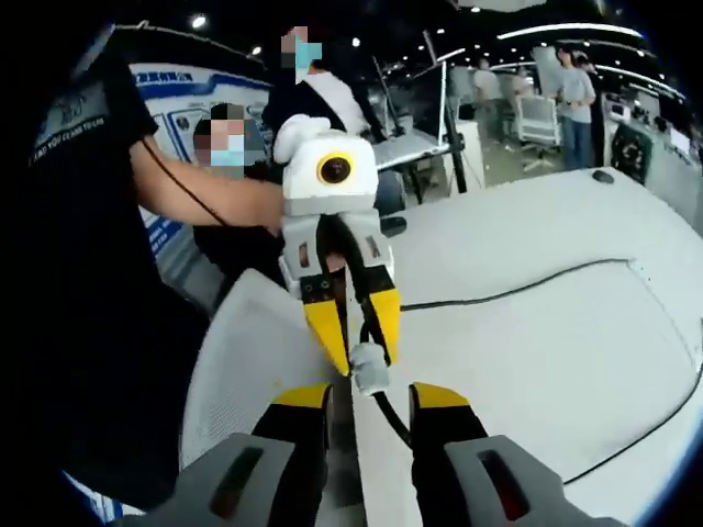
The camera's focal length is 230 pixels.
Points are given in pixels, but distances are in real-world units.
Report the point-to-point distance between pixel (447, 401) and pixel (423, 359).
approximately 9.1 inches
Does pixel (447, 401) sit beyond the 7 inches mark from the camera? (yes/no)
no
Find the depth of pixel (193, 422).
approximately 6.6 inches
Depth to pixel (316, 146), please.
approximately 5.5 inches
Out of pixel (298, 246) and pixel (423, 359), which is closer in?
pixel (298, 246)
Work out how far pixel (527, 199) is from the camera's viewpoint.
approximately 19.1 inches
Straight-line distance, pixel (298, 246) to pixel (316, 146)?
approximately 2.9 inches
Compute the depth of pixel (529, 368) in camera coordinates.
approximately 8.7 inches
